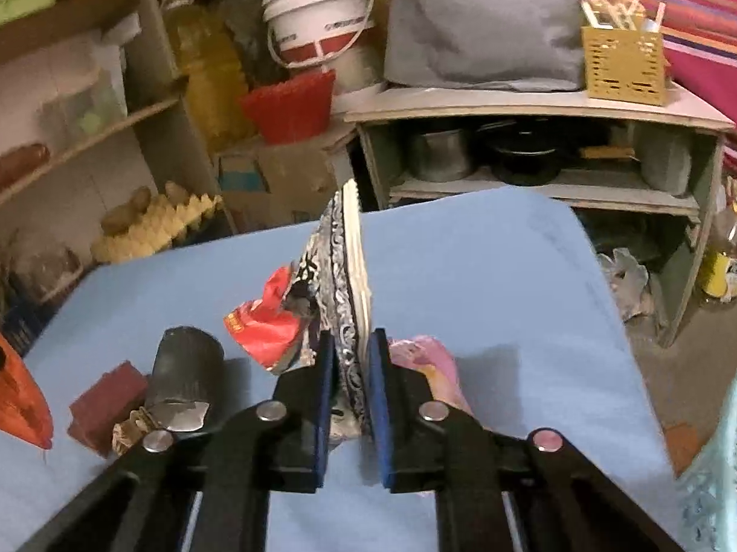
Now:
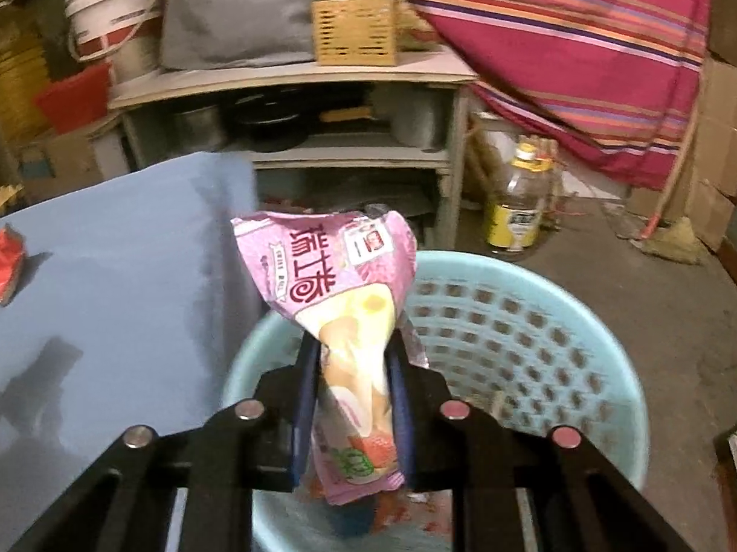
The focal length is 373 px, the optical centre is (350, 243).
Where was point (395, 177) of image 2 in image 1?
[628, 218]
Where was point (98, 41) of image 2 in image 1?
[311, 48]
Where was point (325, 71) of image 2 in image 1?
[598, 105]
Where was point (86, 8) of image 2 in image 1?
[292, 11]
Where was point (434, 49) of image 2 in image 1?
[671, 87]
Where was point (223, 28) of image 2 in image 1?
[473, 44]
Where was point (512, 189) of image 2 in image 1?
[732, 237]
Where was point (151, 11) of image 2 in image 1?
[369, 19]
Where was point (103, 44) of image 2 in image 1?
[317, 51]
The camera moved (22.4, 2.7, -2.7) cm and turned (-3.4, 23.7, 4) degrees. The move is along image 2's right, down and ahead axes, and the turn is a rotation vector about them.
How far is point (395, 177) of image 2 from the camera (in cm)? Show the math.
Match in image 1: (628, 218)
Lens distortion: too large to triangulate
Depth by eye ≈ 103.7 cm
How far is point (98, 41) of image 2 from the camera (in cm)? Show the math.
Match in image 1: (311, 48)
Lens distortion: too large to triangulate
Depth by eye ≈ 72.4 cm
